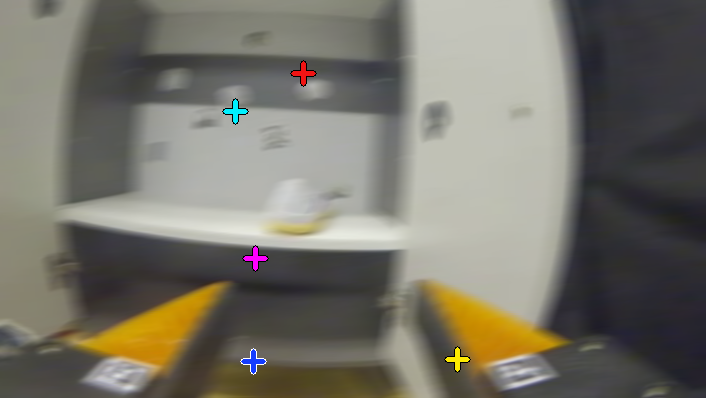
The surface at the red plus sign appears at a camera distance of 673 millimetres.
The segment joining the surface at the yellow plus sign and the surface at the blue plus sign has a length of 479 millimetres.
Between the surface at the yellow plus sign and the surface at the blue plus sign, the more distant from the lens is the surface at the blue plus sign.
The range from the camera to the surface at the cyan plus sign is 663 millimetres.
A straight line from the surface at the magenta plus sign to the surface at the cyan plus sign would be 359 millimetres long.
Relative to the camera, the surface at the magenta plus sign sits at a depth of 716 millimetres.
